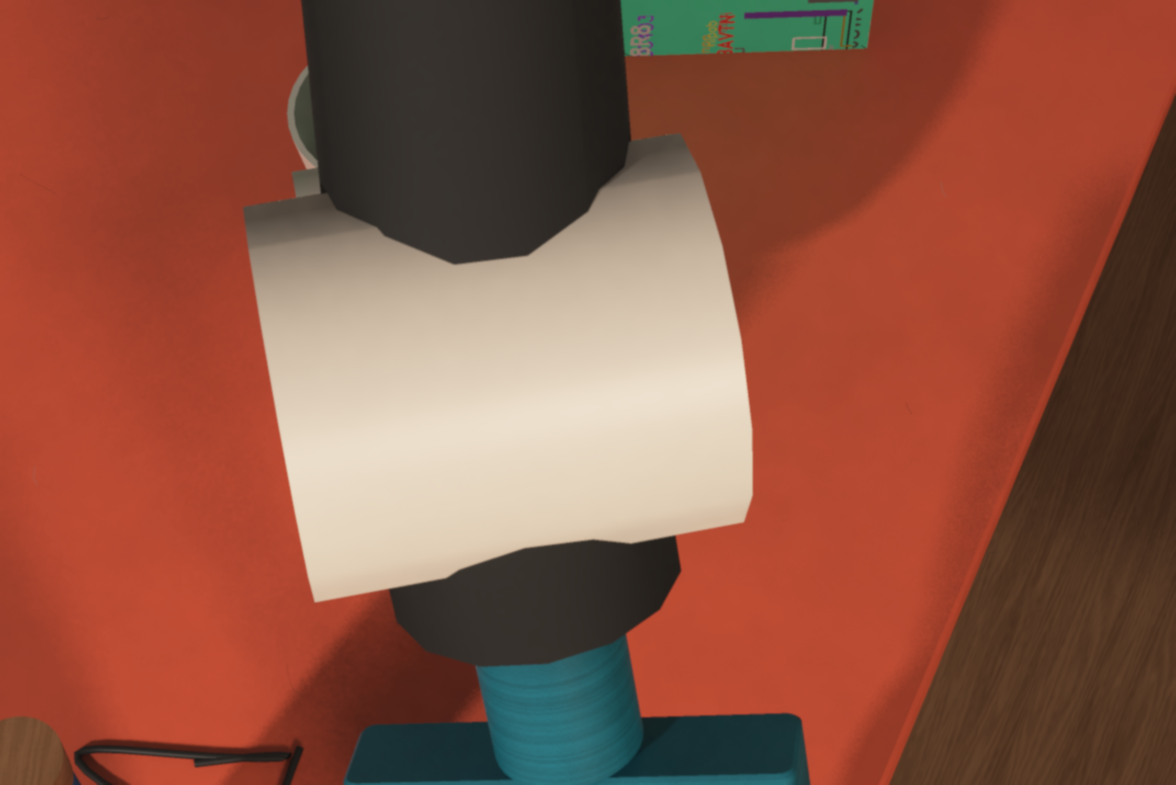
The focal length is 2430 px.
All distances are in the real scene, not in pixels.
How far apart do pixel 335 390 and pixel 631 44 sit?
0.63m

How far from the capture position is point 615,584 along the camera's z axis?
2.122 feet

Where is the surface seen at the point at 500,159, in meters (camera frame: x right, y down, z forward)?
(-0.022, -0.057, 0.599)

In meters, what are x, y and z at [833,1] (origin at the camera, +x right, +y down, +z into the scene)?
(0.119, -0.189, 1.177)

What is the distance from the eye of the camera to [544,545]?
632mm

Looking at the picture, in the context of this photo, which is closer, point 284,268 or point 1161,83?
point 284,268

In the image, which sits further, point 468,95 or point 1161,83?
point 1161,83

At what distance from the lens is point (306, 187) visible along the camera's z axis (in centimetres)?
94.9

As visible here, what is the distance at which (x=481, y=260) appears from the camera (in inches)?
23.78

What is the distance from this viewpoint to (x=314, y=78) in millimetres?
624

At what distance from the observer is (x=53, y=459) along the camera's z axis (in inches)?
42.70

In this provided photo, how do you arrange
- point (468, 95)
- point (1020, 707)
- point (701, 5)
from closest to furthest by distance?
point (468, 95), point (701, 5), point (1020, 707)

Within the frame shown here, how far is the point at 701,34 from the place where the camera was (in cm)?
119.4

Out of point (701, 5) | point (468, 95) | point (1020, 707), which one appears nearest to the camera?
point (468, 95)

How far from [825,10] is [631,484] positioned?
0.61 meters

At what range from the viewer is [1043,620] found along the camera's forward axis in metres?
1.76

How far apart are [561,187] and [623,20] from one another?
23.26 inches

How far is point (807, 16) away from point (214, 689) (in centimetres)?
43.7

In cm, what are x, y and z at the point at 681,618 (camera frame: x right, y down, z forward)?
(4.0, 9.6, 104.0)

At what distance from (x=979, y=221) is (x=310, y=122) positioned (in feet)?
1.04

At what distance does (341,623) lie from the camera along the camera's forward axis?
1.04m

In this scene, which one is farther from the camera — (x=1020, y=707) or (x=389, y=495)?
(x=1020, y=707)

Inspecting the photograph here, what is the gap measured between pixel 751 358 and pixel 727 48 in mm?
181
